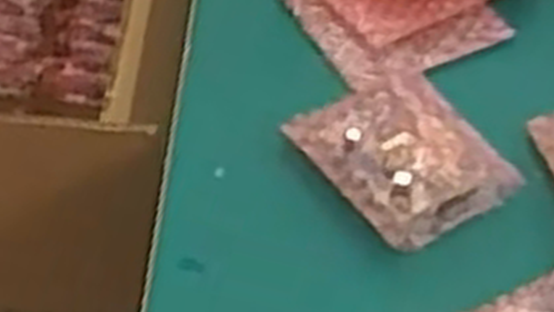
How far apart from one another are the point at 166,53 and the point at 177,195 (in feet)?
0.410

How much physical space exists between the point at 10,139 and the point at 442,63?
276 mm

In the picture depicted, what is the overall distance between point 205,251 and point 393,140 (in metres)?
0.126

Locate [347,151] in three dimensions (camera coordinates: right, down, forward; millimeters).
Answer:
(40, -2, 747)

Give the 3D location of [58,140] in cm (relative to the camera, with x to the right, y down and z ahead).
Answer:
(-13.7, -1.0, 80.0)

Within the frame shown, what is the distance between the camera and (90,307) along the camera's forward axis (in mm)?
951

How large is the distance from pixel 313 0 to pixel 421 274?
0.740ft

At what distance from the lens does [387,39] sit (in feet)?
2.715

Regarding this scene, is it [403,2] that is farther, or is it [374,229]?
[403,2]

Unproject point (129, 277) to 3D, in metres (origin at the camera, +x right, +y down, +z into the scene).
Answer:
(-0.106, 0.087, 0.917)

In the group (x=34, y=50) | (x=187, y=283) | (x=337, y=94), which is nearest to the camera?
(x=187, y=283)

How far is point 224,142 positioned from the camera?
77.2cm

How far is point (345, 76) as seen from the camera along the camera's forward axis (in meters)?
0.819

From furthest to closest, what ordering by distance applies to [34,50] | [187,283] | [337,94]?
[34,50]
[337,94]
[187,283]

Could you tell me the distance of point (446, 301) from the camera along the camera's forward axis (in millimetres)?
698

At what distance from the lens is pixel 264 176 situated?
0.758m

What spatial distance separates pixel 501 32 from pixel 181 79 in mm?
206

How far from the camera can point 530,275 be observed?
0.701m

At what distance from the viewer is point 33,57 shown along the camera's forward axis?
1.130 m

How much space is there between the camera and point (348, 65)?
82.3 cm

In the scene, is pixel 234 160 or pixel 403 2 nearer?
pixel 234 160

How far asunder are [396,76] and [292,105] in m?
0.067

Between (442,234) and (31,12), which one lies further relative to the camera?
(31,12)
